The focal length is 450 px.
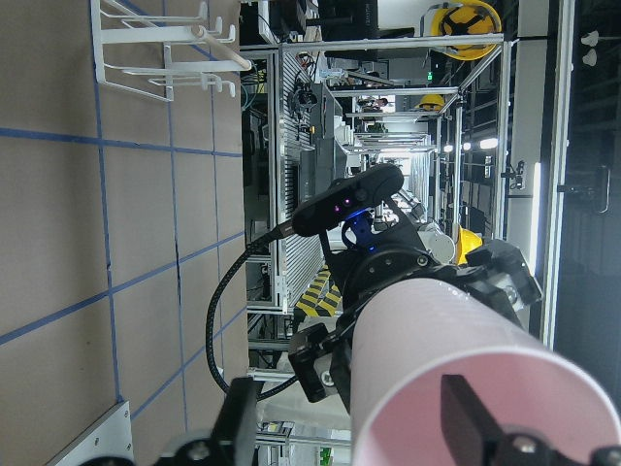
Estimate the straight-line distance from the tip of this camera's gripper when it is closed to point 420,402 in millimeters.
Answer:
36

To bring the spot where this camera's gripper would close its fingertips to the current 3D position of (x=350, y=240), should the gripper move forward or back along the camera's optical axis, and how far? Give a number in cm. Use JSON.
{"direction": "forward", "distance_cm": 17.2}

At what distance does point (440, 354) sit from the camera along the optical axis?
0.113m

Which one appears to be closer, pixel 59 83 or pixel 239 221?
pixel 59 83

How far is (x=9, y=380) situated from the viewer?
1.760ft

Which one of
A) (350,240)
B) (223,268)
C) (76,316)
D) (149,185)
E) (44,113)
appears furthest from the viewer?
(223,268)

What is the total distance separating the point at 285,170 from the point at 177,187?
1117 millimetres

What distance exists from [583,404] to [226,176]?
1192 millimetres

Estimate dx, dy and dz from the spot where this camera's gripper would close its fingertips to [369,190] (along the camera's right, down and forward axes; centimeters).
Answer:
(2.8, -8.9, 16.1)

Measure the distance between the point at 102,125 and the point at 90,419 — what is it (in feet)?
1.493

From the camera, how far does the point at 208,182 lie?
3.711 feet

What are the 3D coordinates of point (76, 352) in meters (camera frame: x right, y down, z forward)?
(-0.346, 0.172, 0.655)

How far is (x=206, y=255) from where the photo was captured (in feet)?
3.698

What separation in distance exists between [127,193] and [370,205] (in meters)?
0.584

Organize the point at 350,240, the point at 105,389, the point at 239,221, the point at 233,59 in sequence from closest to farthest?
the point at 350,240 → the point at 105,389 → the point at 233,59 → the point at 239,221

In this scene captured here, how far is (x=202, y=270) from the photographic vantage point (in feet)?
3.636

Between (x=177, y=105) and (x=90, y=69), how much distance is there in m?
0.283

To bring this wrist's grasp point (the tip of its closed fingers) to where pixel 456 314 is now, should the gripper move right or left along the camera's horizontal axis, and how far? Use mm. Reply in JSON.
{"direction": "right", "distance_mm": 33}

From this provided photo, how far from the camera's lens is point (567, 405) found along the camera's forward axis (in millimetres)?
136

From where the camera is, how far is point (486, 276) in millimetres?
222

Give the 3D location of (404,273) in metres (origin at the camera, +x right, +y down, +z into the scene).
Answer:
(0.059, 0.025, 0.292)

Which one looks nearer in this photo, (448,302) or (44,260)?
(448,302)

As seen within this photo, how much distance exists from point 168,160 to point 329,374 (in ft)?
2.592

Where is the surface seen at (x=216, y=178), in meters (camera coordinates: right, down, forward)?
(-0.255, -0.150, 1.191)

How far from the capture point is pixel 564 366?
123 mm

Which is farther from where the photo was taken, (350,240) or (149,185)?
(149,185)

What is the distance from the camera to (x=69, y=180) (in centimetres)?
63.4
